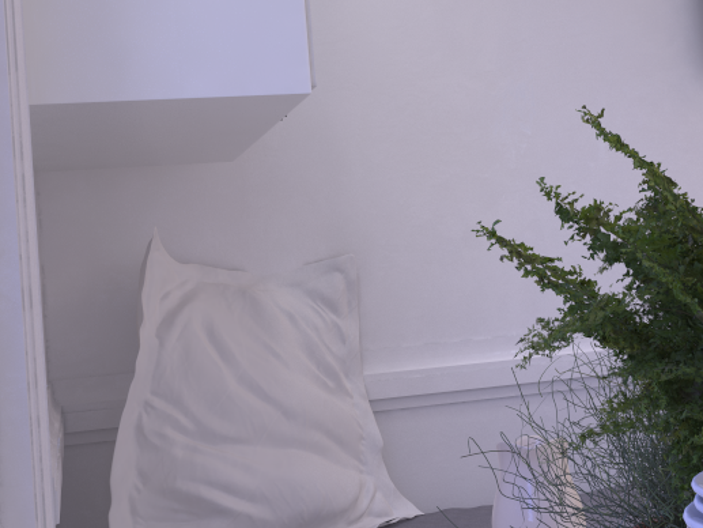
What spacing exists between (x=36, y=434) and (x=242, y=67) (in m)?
0.55

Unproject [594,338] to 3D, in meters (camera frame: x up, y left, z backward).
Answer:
(-0.05, -0.16, -0.82)

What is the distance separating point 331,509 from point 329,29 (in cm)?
102

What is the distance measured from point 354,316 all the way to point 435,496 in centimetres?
43

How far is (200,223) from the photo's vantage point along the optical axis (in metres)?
2.54

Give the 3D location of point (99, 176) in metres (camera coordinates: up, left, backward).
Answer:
(0.18, 0.52, -2.49)

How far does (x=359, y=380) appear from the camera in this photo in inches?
101

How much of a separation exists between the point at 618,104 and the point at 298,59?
1.33m

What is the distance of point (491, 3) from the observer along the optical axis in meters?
2.70

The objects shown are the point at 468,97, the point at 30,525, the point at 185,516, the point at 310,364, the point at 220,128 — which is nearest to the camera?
the point at 30,525

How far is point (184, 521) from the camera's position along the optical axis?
2.21 meters

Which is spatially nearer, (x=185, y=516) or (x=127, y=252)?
(x=185, y=516)

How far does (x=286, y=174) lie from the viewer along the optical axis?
102 inches

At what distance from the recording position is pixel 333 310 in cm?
257

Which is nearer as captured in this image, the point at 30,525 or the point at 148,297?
the point at 30,525

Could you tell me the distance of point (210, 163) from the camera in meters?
2.54

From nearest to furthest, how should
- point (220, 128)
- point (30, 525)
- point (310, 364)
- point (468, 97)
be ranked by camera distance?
point (30, 525) → point (220, 128) → point (310, 364) → point (468, 97)

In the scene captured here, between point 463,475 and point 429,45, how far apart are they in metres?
0.95

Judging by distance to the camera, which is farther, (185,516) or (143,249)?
(143,249)

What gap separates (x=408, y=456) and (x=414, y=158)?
0.65m

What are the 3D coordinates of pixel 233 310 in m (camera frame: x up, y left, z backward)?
(-0.09, 0.24, -2.44)

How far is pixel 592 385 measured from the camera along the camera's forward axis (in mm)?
2710

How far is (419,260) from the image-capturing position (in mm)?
2641
